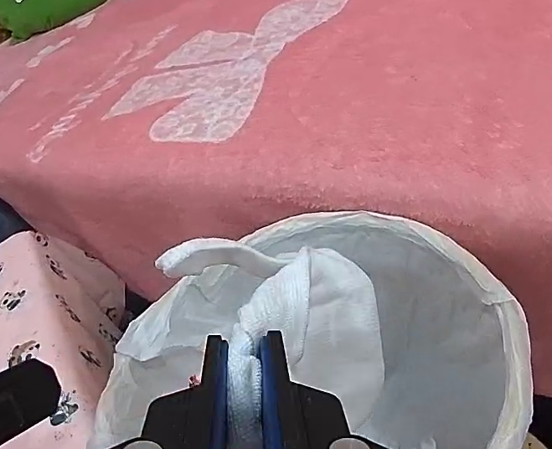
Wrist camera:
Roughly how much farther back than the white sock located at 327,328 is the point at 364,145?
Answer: Approximately 8.0 in
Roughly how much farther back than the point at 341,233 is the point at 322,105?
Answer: Approximately 2.1 in
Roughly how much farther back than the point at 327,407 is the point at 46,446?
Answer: Approximately 8.1 in
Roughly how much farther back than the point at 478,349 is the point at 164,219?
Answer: Approximately 6.5 in
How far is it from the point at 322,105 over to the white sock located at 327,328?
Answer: Approximately 11.1 in
